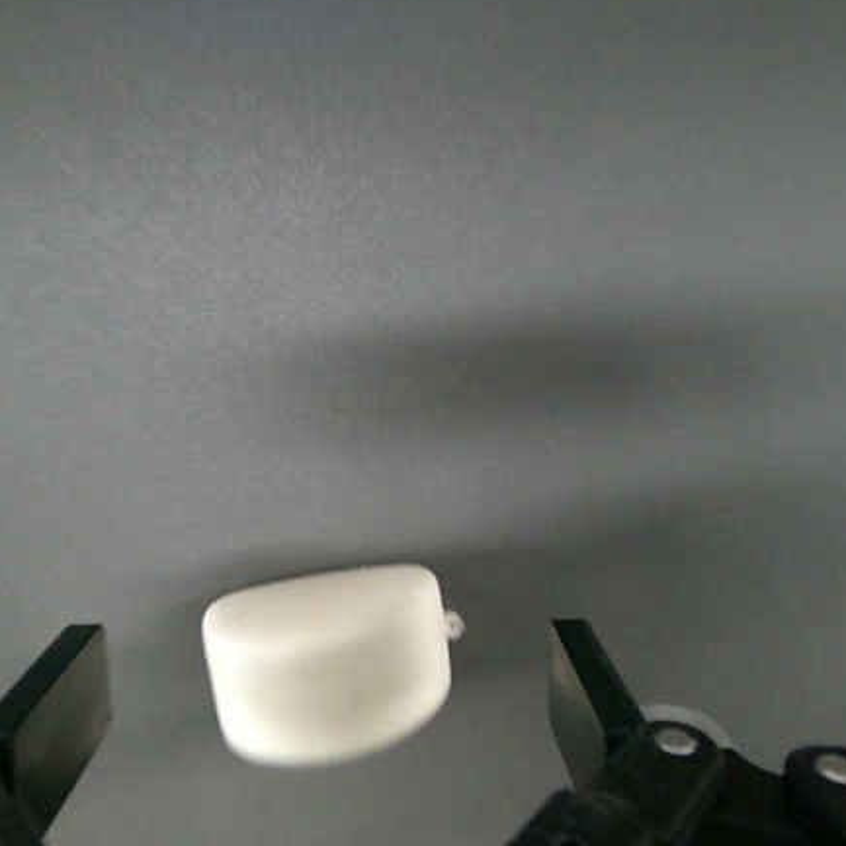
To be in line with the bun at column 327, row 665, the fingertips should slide 2 millimetres to the left.
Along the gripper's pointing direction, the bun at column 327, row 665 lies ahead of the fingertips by 18 millimetres.
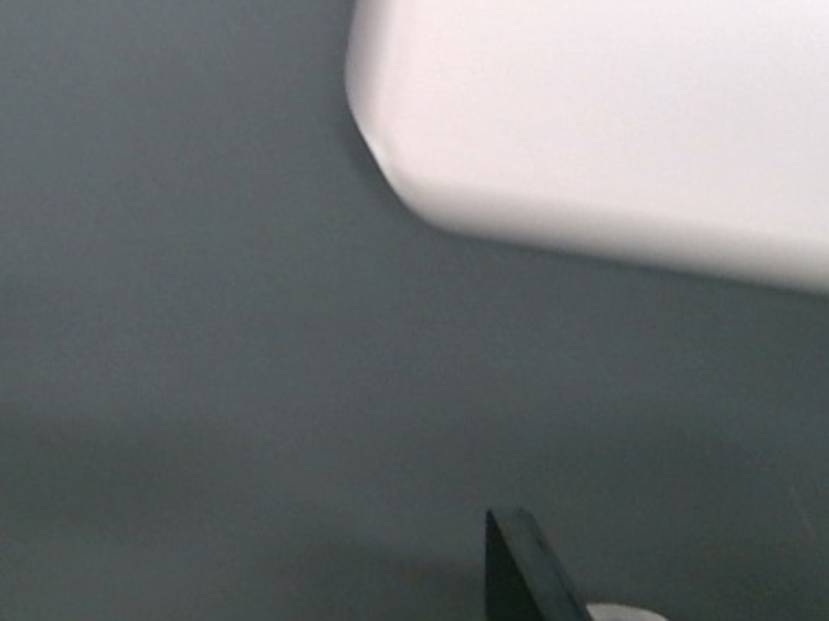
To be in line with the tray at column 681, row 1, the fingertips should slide 137 millimetres to the right.
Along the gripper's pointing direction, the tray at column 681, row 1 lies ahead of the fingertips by 124 millimetres.
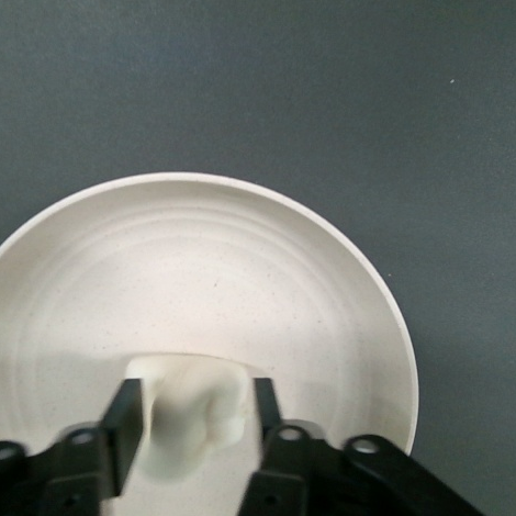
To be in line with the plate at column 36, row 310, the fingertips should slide 73 millimetres to the left.
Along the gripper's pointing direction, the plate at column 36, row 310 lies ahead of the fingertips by 26 millimetres.
